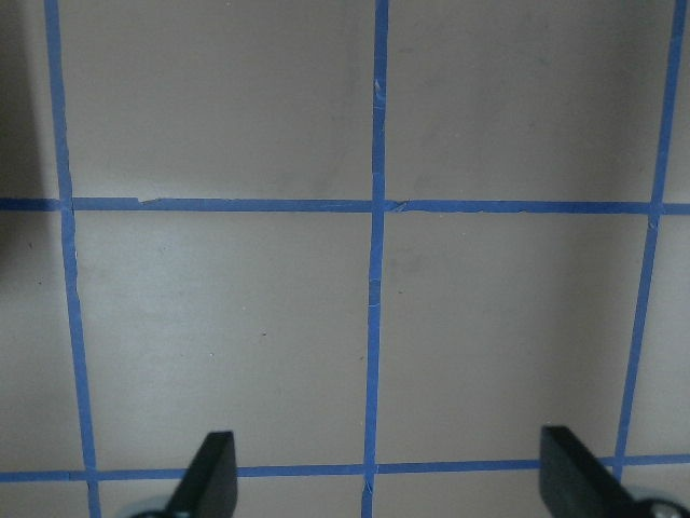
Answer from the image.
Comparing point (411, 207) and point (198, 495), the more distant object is point (411, 207).
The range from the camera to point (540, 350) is four hundred fifty-two millimetres.
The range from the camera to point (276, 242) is four hundred seventeen millimetres.
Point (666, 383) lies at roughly four hundred sixty-seven millimetres from the camera.
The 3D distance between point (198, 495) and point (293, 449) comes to three hundred sixty-four millimetres.
